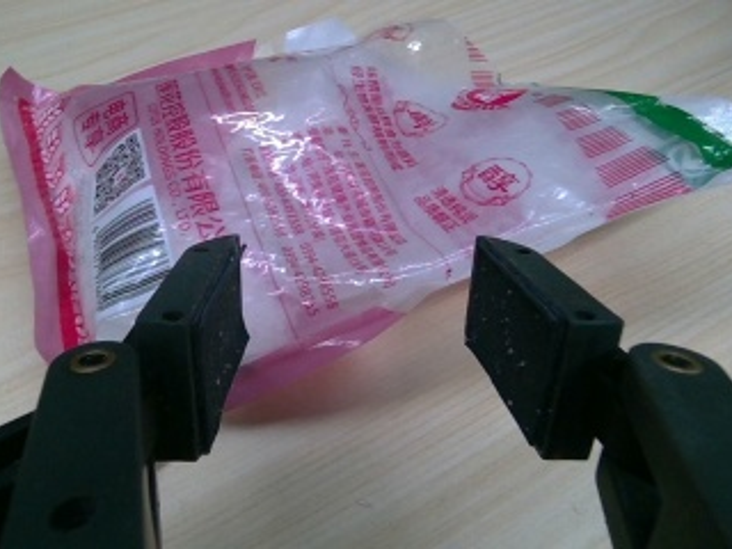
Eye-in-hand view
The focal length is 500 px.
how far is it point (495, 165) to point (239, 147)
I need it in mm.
78 millimeters.
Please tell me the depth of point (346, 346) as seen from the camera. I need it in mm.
134 millimeters.
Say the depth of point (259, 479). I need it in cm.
13.5 centimeters.
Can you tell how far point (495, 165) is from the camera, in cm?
15.5 centimeters.
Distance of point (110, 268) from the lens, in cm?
12.7 centimeters.
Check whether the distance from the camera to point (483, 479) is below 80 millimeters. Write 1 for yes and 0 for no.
0
